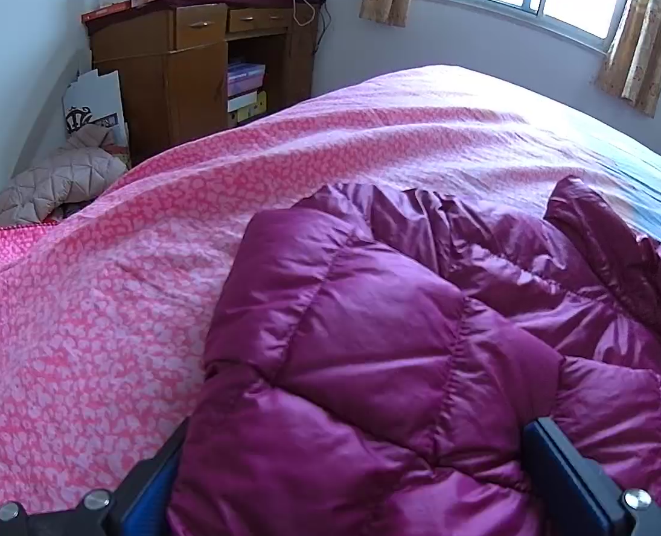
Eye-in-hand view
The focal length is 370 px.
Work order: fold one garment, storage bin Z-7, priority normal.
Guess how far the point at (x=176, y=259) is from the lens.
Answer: 14.8cm
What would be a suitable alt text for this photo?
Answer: A shiny purple puffer jacket lies on a bed with a pink patterned cover, with a wooden desk behind.
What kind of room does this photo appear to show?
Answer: A bedroom
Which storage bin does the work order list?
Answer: Bin Z-7
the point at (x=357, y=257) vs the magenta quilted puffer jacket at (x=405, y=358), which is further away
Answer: the point at (x=357, y=257)
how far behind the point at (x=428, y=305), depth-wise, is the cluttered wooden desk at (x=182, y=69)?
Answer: 98.8cm
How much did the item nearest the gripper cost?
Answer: The photo can't tell us what it cost.
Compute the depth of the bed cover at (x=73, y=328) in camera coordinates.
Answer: 11.8cm
